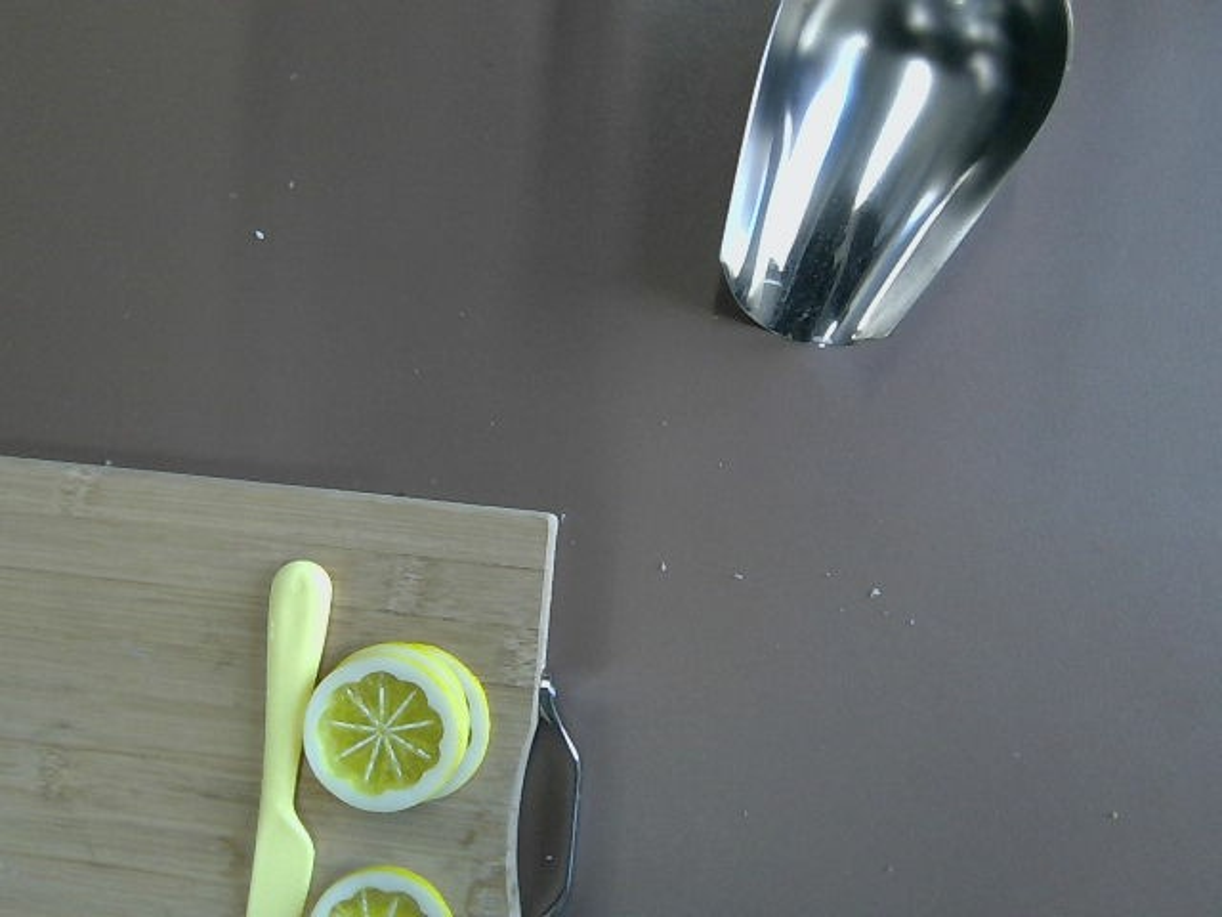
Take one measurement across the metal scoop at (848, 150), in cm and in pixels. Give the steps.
Physical size ≈ 8.6 cm
Edge pixels: (748, 128), (997, 185)
Size in the image = √((997 − 748)² + (185 − 128)²) = 255 px
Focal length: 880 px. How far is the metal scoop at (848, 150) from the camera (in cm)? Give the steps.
Distance = focal length × physical size ÷ size in the image = 880 × 8.6 ÷ 255 = 29.7 cm
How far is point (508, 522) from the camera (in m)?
0.327
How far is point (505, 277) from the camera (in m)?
0.341
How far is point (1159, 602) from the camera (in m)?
0.325
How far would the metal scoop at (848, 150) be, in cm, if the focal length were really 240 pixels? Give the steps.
Distance = focal length × physical size ÷ size in the image = 240 × 8.6 ÷ 255 = 8.1 cm
